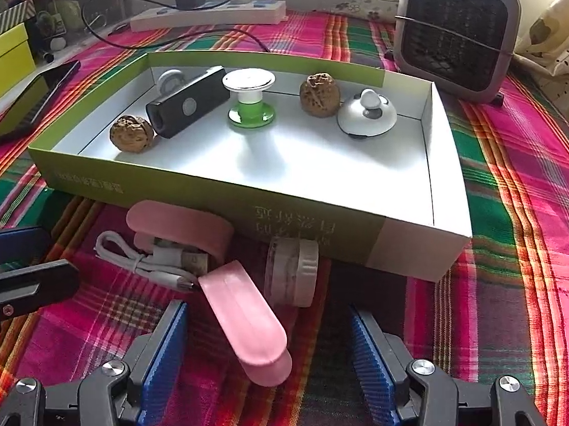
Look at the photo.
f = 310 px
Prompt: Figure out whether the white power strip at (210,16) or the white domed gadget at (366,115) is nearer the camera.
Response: the white domed gadget

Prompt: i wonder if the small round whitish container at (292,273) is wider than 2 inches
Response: no

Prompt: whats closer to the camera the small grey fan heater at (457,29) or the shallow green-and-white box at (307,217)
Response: the shallow green-and-white box

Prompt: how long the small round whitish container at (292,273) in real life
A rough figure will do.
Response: 1 inch

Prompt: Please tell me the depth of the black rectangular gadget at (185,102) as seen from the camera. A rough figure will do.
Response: 8 inches

